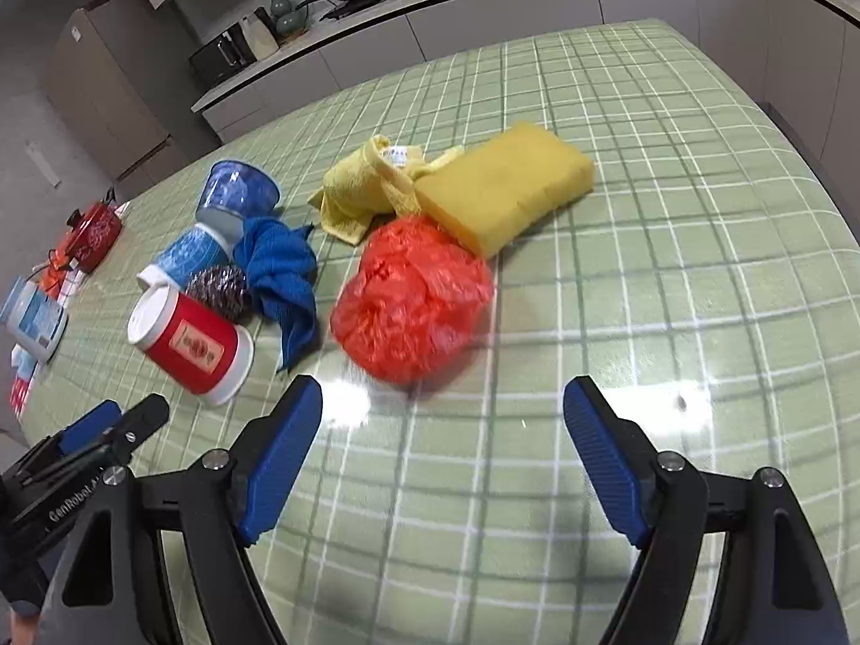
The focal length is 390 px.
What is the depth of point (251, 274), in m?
0.241
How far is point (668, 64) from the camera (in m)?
0.310
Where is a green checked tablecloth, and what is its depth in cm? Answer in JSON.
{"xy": [657, 235], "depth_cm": 20.3}
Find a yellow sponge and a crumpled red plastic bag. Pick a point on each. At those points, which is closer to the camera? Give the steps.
Yellow sponge: pixel (506, 183), depth ≈ 22.2 cm
Crumpled red plastic bag: pixel (414, 295), depth ≈ 17.8 cm
Depths: 17.8 < 22.2
Closer to the camera: crumpled red plastic bag
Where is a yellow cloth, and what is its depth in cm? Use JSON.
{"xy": [361, 183], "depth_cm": 25.2}
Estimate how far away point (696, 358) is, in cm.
15.5
